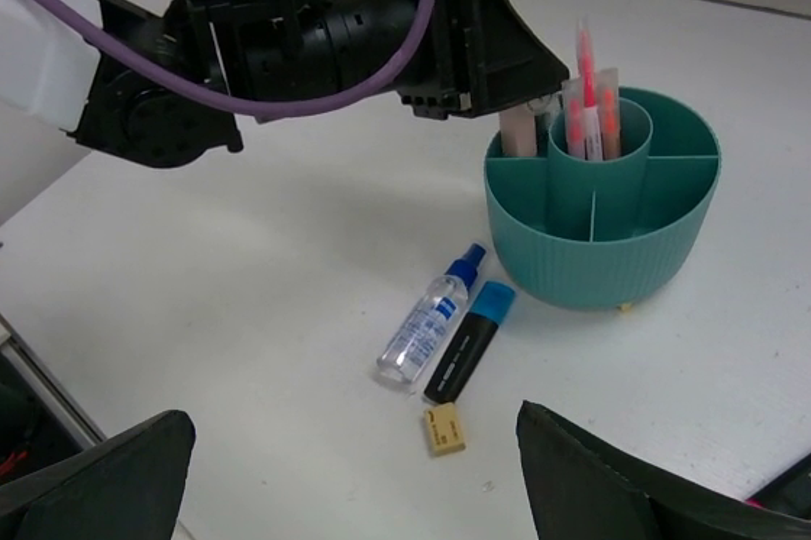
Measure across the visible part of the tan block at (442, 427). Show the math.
Actual span ≈ 3.5 cm
Opposite edges: (437, 405), (449, 453)
Apparent span = √((449 − 437)² + (453 − 405)²) = 49 px
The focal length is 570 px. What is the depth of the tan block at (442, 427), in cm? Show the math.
Depth = focal length × actual span ÷ apparent span = 570 × 3.5 ÷ 49 = 40.7 cm
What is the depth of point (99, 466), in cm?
10.2
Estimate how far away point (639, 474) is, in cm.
9.5
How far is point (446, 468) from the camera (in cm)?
39.3
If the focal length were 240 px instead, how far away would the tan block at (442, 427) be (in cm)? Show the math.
Depth = focal length × actual span ÷ apparent span = 240 × 3.5 ÷ 49 = 17.1 cm
